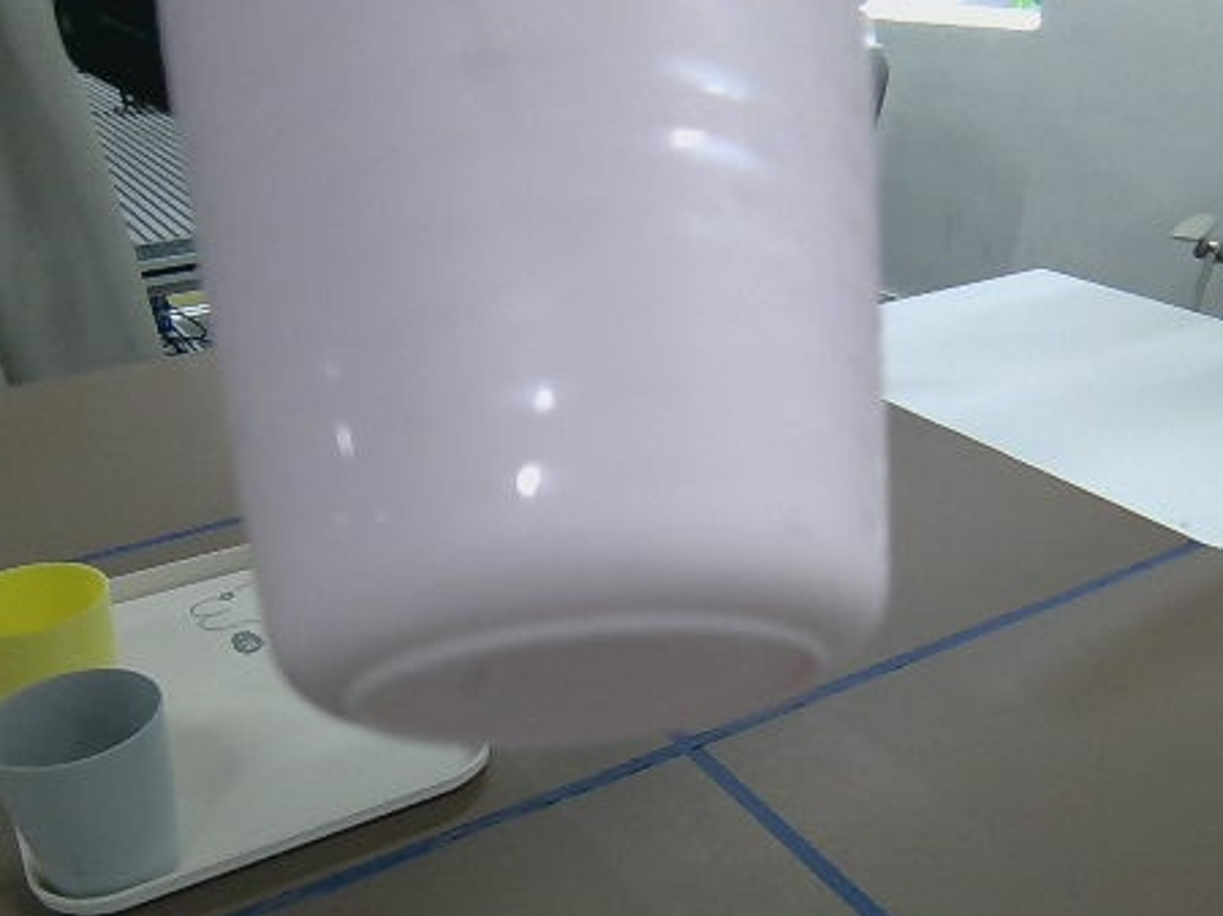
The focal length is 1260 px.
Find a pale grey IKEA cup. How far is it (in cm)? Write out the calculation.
Pixel: (74, 748)
Edges: (60, 676), (91, 894)
Size in pixels = √((91 - 60)² + (894 - 676)²) = 220 px
Physical size ≈ 9.9 cm
Distance from the camera = focal length · physical size / size in pixels = 1260 · 9.9 / 220 = 56.7 cm
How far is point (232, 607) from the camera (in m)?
0.79
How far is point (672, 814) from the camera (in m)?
0.60
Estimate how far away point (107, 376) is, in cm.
117.2
